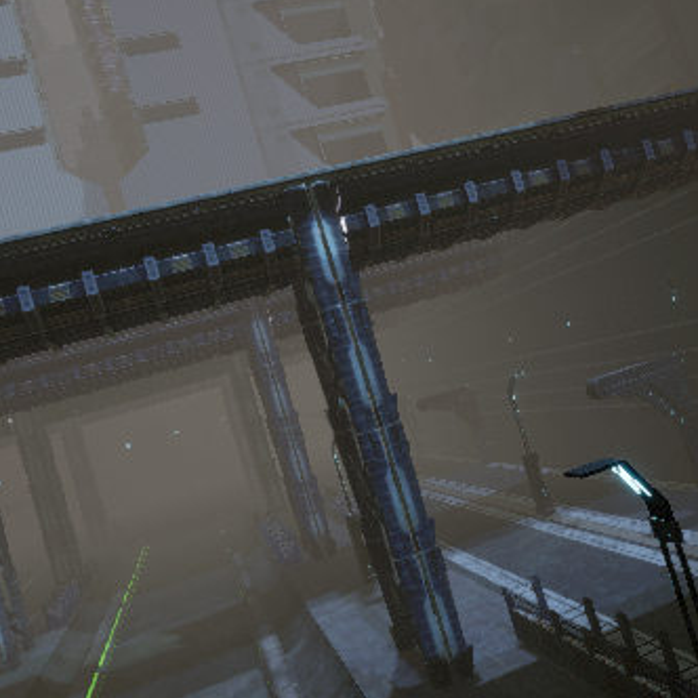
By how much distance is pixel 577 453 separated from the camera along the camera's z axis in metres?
32.5

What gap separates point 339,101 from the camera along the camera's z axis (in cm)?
6020

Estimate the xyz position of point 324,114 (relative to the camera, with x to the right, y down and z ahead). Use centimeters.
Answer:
(-218, -2064, 5909)

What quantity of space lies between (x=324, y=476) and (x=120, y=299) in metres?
44.5

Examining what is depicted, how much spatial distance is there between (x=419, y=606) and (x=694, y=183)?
15746mm

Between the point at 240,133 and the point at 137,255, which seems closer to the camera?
the point at 137,255

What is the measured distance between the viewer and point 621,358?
27385mm

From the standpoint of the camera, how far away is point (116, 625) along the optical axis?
32552mm

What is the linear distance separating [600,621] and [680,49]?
34.2 m

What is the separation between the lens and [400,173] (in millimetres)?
16256

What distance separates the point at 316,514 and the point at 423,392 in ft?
69.7

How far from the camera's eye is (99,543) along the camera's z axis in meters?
57.2

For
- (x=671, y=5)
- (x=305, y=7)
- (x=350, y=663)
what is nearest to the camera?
(x=350, y=663)

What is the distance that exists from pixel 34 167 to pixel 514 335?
40.5m

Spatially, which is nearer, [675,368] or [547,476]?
[675,368]

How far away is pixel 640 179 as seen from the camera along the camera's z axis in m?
18.5

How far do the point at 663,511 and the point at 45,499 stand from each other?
43.6 metres

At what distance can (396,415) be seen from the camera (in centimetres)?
1576

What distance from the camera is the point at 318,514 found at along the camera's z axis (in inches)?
1182

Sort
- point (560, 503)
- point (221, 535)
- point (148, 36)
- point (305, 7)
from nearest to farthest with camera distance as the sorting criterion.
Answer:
point (560, 503)
point (221, 535)
point (148, 36)
point (305, 7)

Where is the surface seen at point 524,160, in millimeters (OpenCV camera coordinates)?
(4464, -4801, 17249)

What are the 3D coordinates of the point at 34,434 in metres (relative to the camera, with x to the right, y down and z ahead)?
(-19.57, 5.30, 41.41)

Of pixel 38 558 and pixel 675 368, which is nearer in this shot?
pixel 675 368
